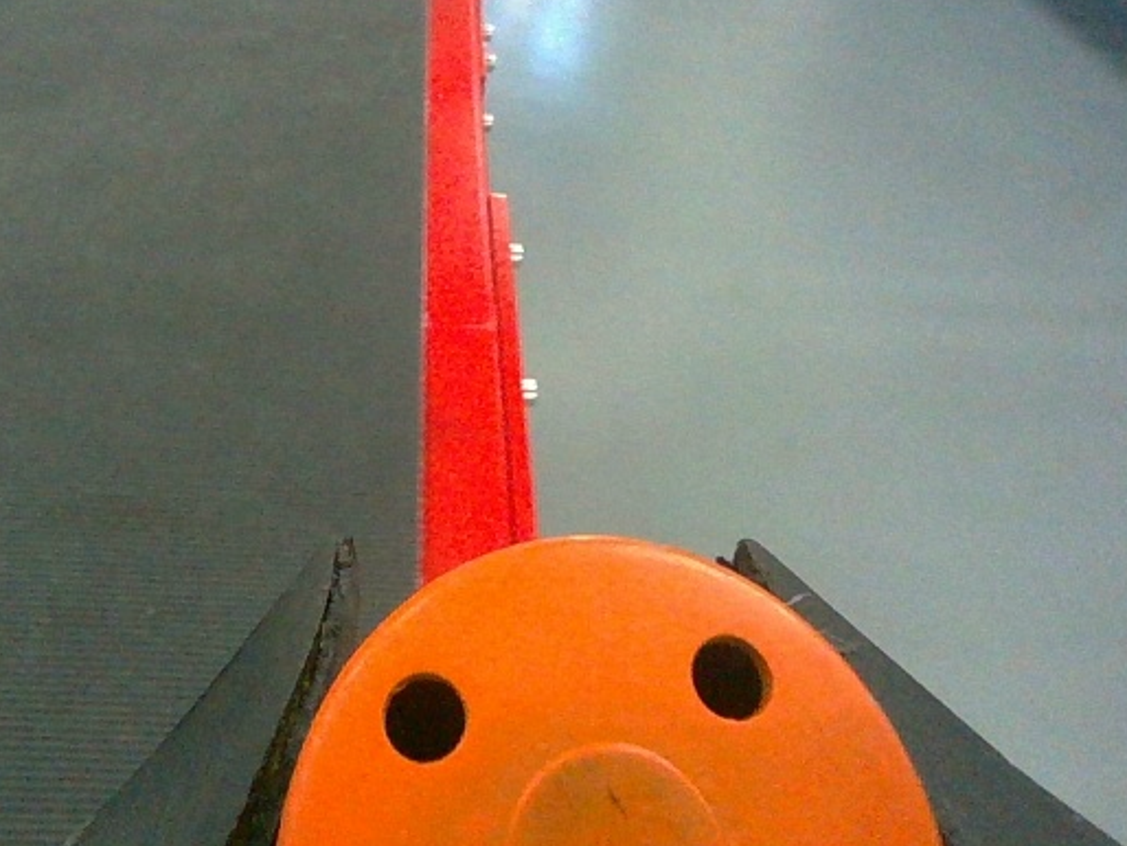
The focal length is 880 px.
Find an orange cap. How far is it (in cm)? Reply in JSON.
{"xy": [584, 709], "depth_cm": 6.3}
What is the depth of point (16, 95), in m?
0.458
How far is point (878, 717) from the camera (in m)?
0.068
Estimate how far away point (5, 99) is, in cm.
45.4
